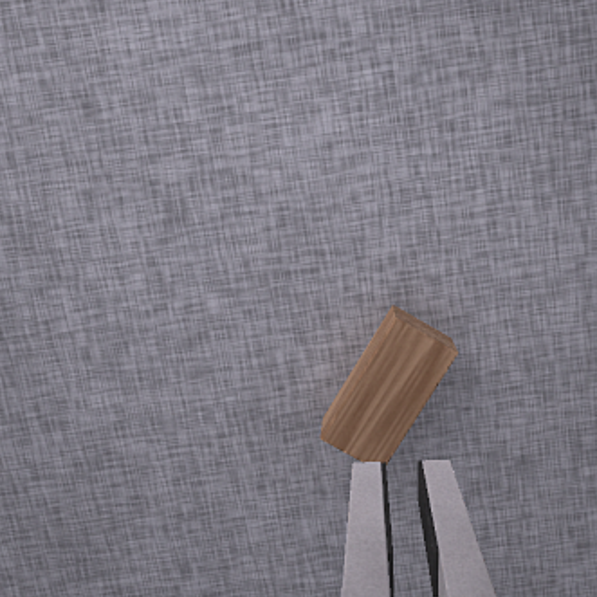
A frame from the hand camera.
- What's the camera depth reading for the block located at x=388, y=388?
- Approximately 246 mm.
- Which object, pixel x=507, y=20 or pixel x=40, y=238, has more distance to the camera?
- Pixel x=40, y=238.
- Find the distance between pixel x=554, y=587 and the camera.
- Approximately 288 mm.
